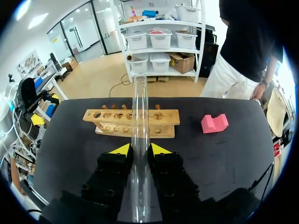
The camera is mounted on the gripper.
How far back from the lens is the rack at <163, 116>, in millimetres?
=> around 204 millimetres
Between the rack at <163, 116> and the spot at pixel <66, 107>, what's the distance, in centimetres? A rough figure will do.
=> around 48 centimetres
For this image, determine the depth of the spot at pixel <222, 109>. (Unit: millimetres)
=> around 284 millimetres
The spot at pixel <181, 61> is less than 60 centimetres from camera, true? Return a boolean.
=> false
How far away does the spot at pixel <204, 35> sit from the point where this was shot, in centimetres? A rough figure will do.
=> around 85 centimetres
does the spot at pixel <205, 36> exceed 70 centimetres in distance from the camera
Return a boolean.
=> true
